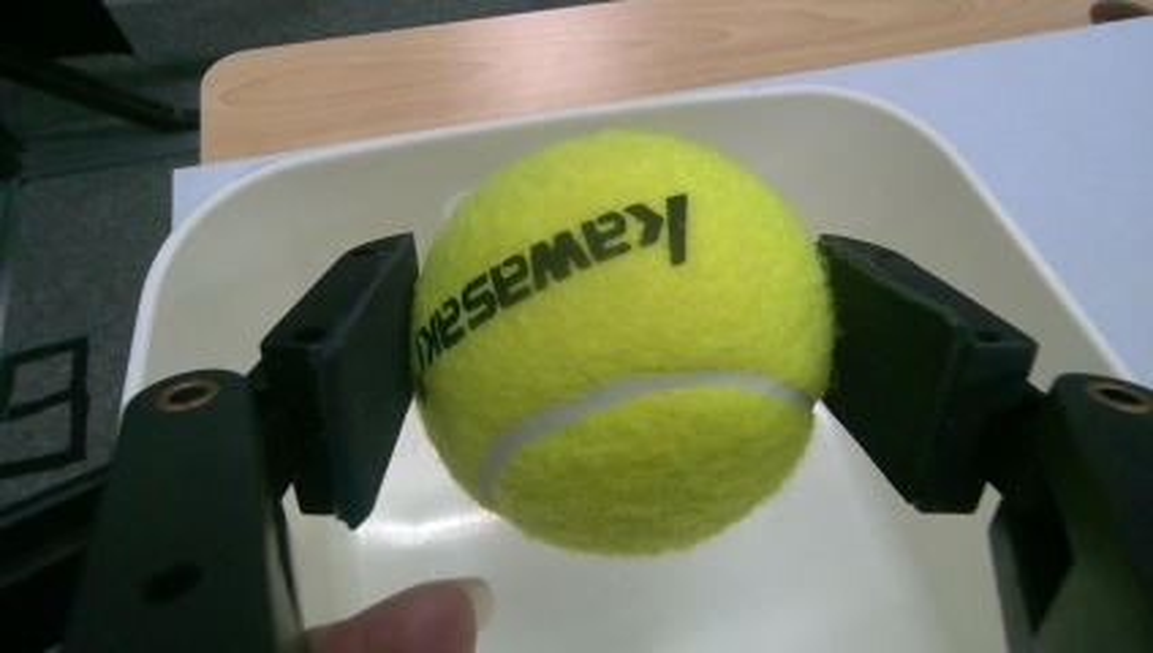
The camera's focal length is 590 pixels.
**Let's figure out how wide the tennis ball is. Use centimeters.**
6.6

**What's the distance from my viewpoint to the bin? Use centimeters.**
15.7

